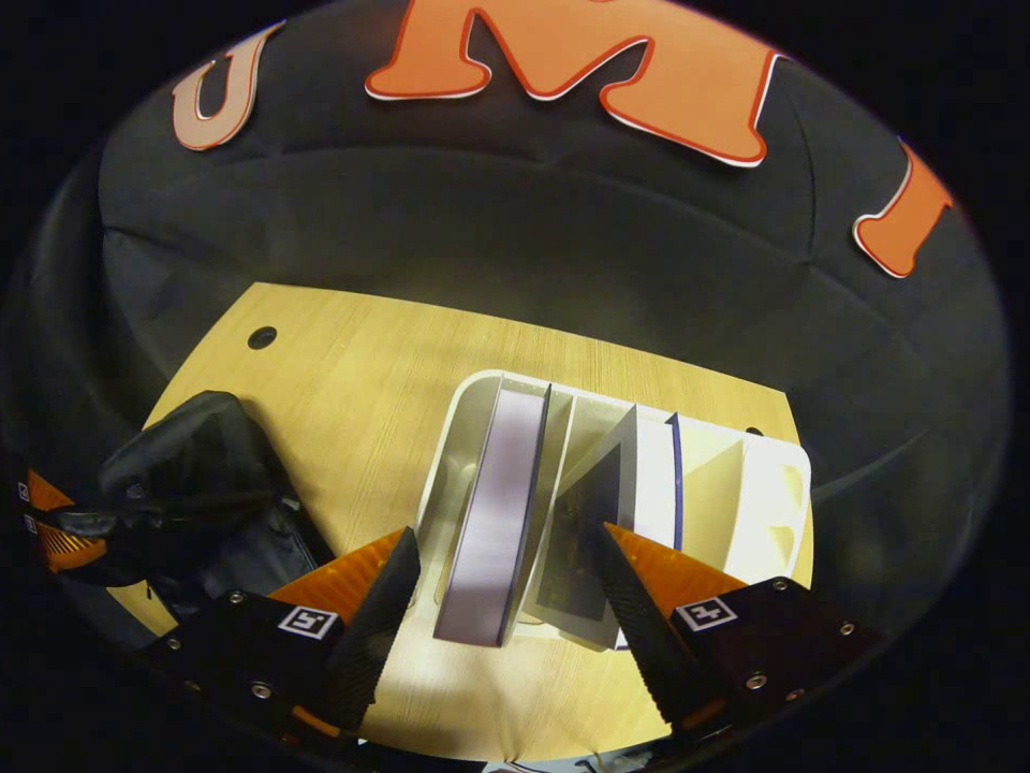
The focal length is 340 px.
How wide do my fingers need to spread to hold the standing book @ (493, 515)? No need to be exact. Spell it out.
Answer:
Three centimetres.
The standing book @ (493, 515) — depth? No need to be exact. Spell it out.
Answer:
Fifteen centimetres.
